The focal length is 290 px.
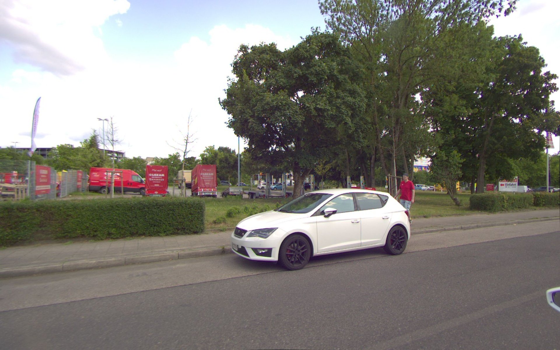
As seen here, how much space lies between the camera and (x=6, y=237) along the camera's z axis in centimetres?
655

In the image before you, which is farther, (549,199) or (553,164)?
(553,164)

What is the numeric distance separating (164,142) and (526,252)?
1190 centimetres

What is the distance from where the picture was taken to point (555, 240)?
25.4ft

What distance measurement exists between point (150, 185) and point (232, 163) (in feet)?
81.9

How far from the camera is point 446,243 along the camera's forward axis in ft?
25.0

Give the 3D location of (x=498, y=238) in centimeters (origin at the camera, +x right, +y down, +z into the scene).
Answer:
(621, 168, 824)

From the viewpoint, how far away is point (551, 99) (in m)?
28.4

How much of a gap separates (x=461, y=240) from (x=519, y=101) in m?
33.1

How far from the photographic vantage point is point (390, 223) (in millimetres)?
6422

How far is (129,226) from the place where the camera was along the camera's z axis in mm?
7664

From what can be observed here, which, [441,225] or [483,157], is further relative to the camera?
[483,157]

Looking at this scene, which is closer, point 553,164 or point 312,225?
point 312,225

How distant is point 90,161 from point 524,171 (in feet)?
325

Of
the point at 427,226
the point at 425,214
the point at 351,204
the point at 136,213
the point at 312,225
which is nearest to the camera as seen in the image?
the point at 312,225

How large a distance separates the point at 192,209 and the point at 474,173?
36229mm

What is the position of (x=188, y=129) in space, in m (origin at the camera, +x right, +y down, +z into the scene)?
(-3.75, -1.86, 11.54)

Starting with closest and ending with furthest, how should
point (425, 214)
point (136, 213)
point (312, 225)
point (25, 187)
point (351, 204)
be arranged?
point (312, 225), point (351, 204), point (136, 213), point (425, 214), point (25, 187)

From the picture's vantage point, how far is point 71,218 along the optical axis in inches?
278

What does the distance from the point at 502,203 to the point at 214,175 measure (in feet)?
59.4

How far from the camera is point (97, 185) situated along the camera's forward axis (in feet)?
94.6

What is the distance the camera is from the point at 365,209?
6.15 metres

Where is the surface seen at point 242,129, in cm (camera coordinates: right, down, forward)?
(-256, -290, 1841)
